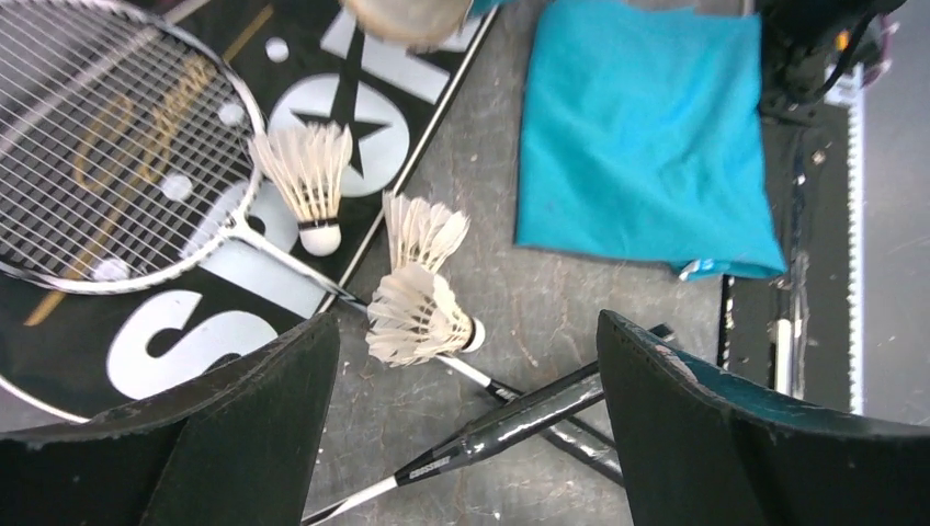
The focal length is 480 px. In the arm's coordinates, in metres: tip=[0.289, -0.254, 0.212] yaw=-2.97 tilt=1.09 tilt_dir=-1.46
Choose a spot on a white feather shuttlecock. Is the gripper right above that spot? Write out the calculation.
White feather shuttlecock: pixel (424, 328)
Going straight down, the gripper lands at: (442, 343)
Error right in the picture ≈ -0.011 m
Error up in the picture ≈ 0.010 m
Picture right, in the arm's axes = (cos(yaw), sin(yaw)) = (cos(-2.97), sin(-2.97)) = (-0.985, -0.171)
Picture up, in the arm's axes = (-sin(yaw), cos(yaw)) = (0.171, -0.985)
Move = error right × picture right + error up × picture up = -0.011 × (-0.985, -0.171) + 0.010 × (0.171, -0.985) = (0.013, -0.008) m
New position = tip + move = (0.289, -0.254) + (0.013, -0.008) = (0.302, -0.262) m
Distance to move = √(0.013² + (-0.008)²) = 0.015 m
Lined up (within 0.02 m)? 0.015 < 0.02, so yes
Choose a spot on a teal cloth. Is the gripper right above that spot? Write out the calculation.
Teal cloth: pixel (641, 191)
Going straight down, the gripper lands at: (442, 343)
Error right in the picture ≈ 0.155 m
Error up in the picture ≈ 0.117 m
Picture right, in the arm's axes = (cos(yaw), sin(yaw)) = (cos(-2.97), sin(-2.97)) = (-0.985, -0.171)
Picture up, in the arm's axes = (-sin(yaw), cos(yaw)) = (0.171, -0.985)
Move = error right × picture right + error up × picture up = 0.155 × (-0.985, -0.171) + 0.117 × (0.171, -0.985) = (-0.133, -0.142) m
New position = tip + move = (0.289, -0.254) + (-0.133, -0.142) = (0.156, -0.396) m
Distance to move = √((-0.133)² + (-0.142)²) = 0.195 m
Lined up (within 0.02 m)? 0.195 ≥ 0.02, so no
